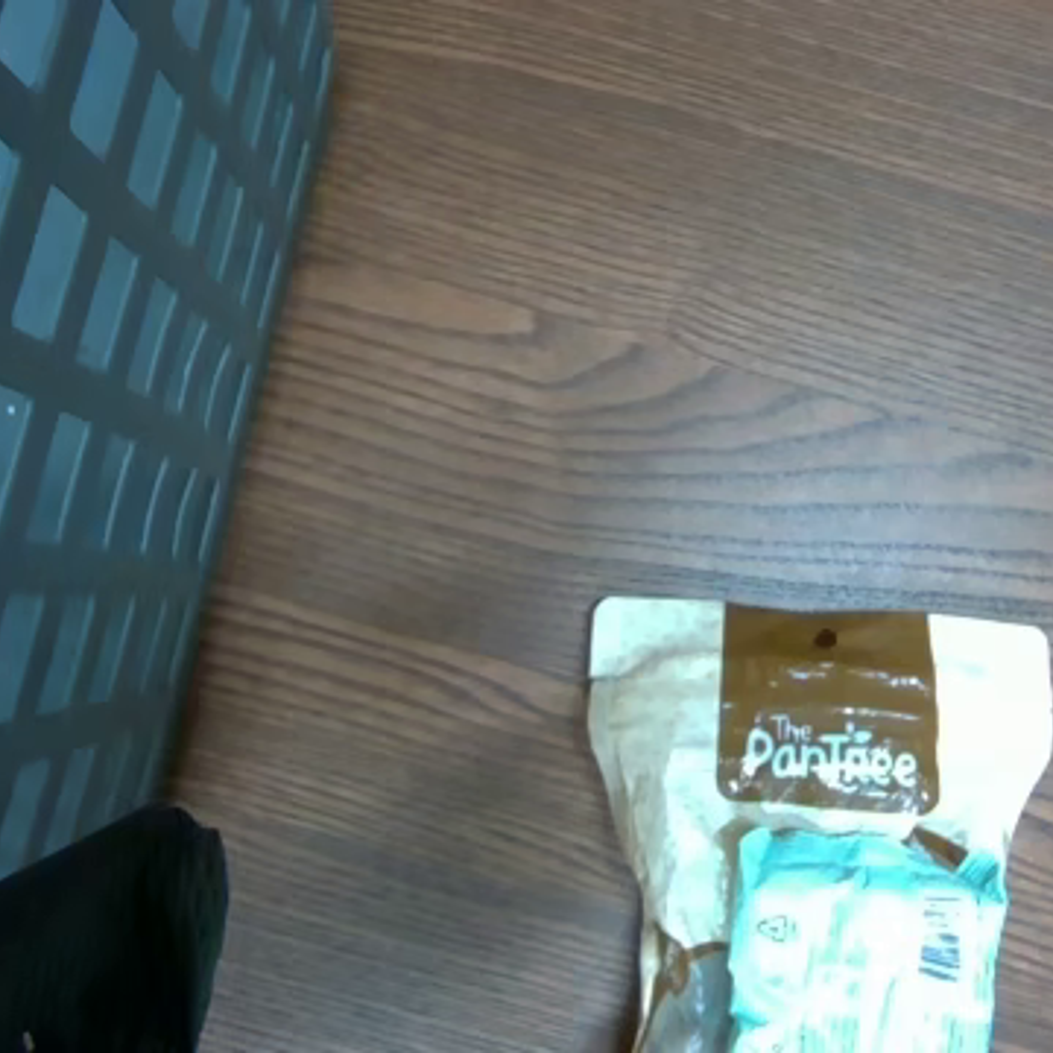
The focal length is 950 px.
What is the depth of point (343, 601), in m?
0.33
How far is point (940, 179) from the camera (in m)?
0.36
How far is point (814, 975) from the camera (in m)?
0.27
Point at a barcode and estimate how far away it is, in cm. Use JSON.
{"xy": [943, 905], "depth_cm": 27.2}
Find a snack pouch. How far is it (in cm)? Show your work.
Pixel: (820, 744)
Edge pixels: (616, 824), (1008, 839)
Span in pixels = √((1008 - 616)² + (839 - 824)²) = 392 px
Real span ≈ 12.4 cm
Distance = focal length × real span / span in pixels = 950 × 12.4 / 392 = 30.1 cm
